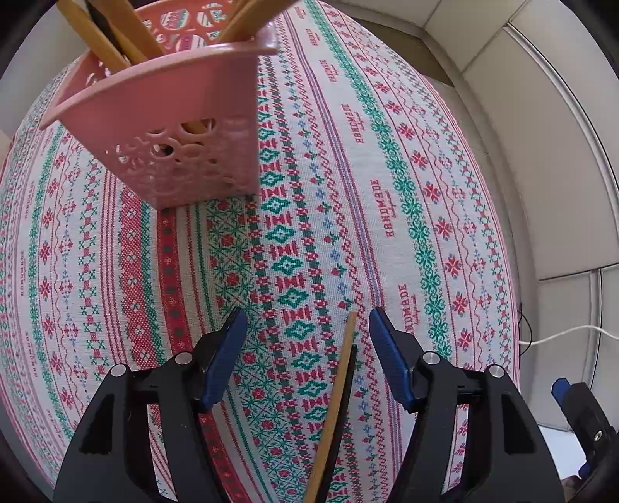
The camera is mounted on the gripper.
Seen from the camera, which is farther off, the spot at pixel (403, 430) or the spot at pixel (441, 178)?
the spot at pixel (441, 178)

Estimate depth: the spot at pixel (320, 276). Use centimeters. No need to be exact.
~13 centimetres

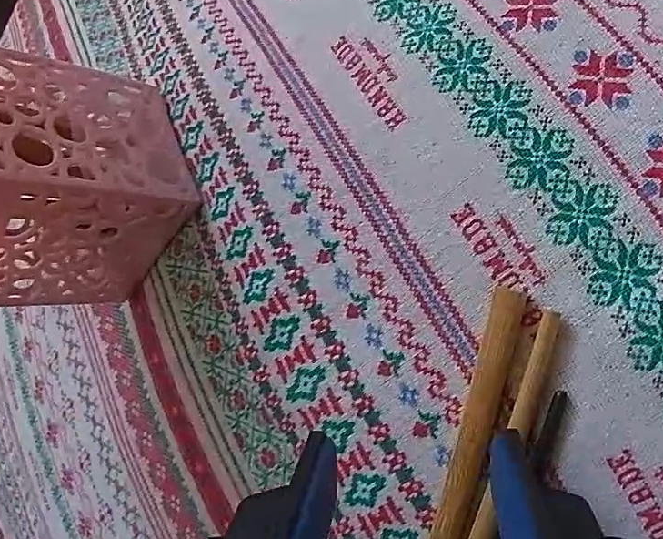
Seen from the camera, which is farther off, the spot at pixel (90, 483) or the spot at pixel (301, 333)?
the spot at pixel (90, 483)

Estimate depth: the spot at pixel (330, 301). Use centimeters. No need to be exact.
~16 centimetres

